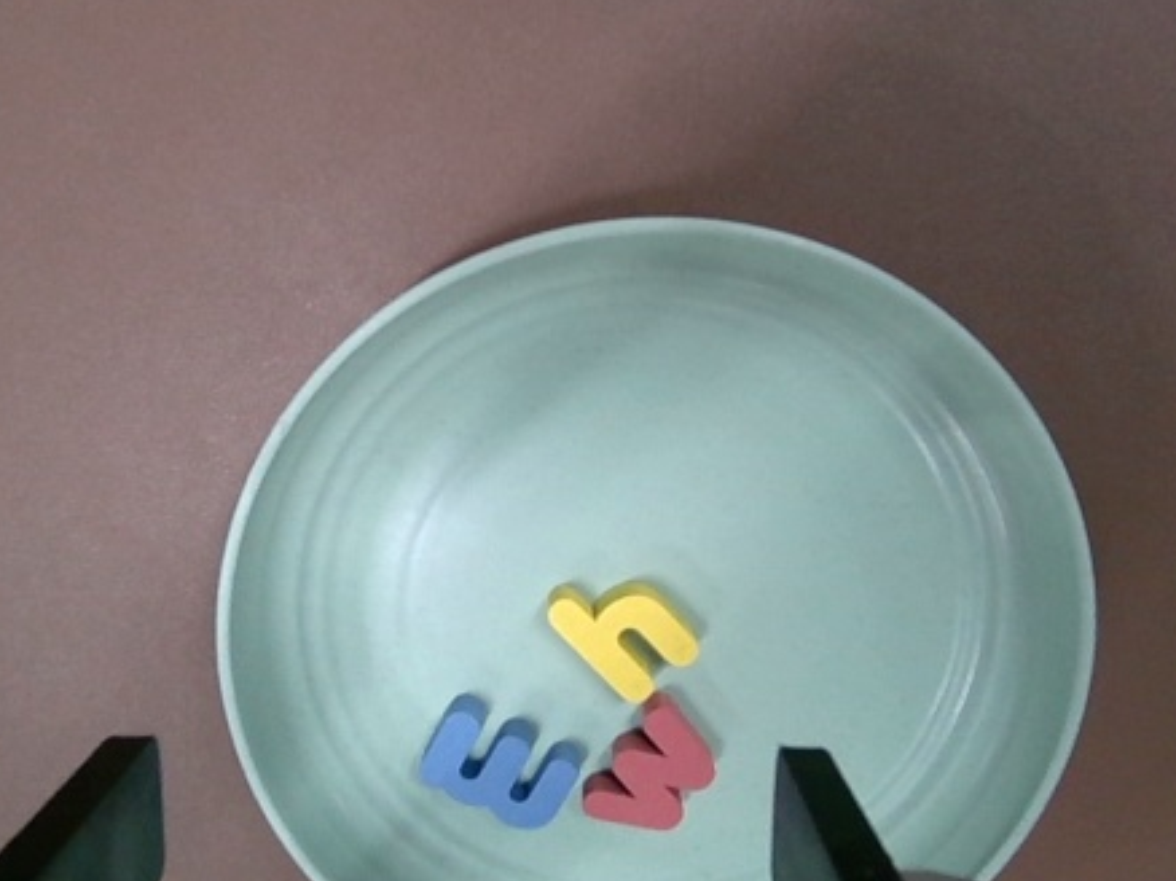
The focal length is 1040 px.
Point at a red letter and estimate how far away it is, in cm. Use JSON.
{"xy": [648, 769], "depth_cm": 26.1}
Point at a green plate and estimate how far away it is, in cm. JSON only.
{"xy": [852, 420], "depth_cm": 24.4}
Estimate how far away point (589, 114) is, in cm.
23.9
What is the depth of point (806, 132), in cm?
23.9
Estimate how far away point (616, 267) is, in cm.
23.0
